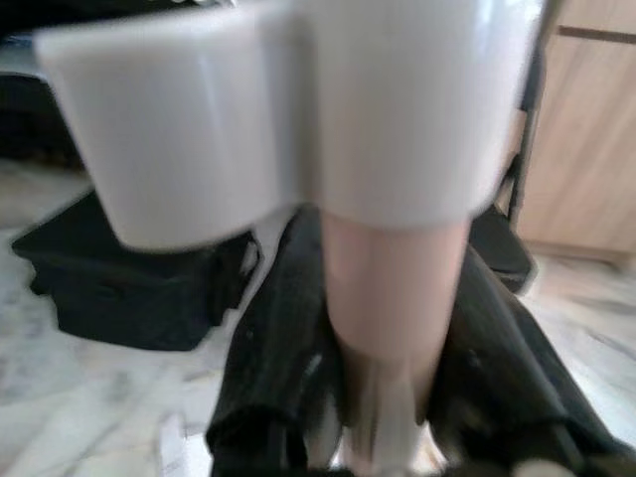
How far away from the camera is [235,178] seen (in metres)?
0.065

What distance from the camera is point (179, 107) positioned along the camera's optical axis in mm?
59

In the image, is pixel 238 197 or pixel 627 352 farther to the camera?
pixel 627 352

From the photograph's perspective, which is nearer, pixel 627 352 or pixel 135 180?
pixel 135 180

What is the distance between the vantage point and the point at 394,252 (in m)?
0.069

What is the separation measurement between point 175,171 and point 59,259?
85.1 cm

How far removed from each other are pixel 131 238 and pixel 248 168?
1.07 inches

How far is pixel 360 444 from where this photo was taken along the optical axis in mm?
72

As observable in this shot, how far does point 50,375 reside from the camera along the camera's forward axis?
78.1 cm

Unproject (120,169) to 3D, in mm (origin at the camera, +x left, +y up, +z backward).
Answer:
(32, 10, -64)

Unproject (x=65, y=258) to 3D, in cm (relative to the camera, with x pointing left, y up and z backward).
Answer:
(49.0, -4.9, -76.0)

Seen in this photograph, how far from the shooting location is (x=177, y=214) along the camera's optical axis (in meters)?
0.066

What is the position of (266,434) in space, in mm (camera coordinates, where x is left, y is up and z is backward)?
(9, -35, -69)

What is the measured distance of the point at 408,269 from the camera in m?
0.070

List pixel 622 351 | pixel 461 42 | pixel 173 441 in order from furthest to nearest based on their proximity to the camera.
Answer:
pixel 622 351 > pixel 173 441 > pixel 461 42

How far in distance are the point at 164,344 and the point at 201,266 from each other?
0.181 meters

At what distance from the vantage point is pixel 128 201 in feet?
0.222

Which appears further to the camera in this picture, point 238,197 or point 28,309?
point 28,309

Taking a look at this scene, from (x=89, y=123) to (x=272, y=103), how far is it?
2.9 cm

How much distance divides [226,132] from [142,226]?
0.023 m

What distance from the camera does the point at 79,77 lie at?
0.058 m

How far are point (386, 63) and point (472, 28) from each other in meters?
0.012

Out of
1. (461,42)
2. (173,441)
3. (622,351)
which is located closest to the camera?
(461,42)
